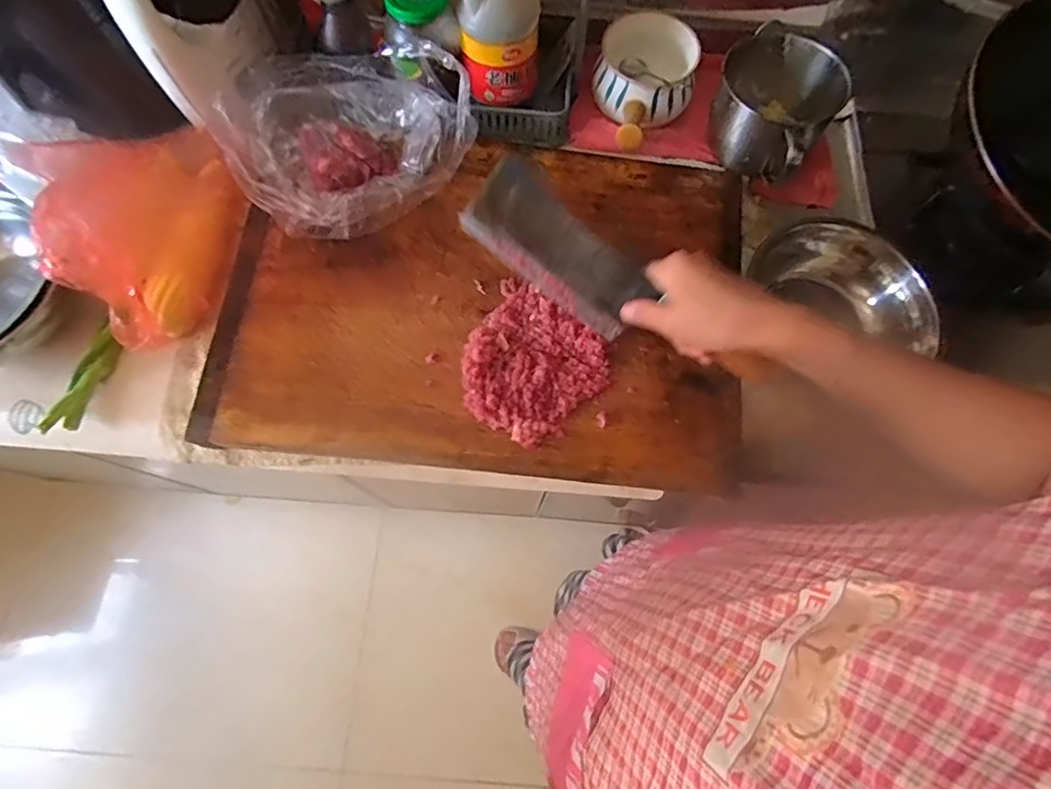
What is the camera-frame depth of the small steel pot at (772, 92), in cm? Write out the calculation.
Opposite edges: (818, 40), (721, 165)
Actual span across the line of sight ≈ 18.9 cm
Span in pixels = √((818 − 721)² + (165 − 40)²) = 158 px
Focal length ≈ 520 px
Distance = focal length × actual span ÷ span in pixels = 520 × 18.9 ÷ 158 = 62.2 cm
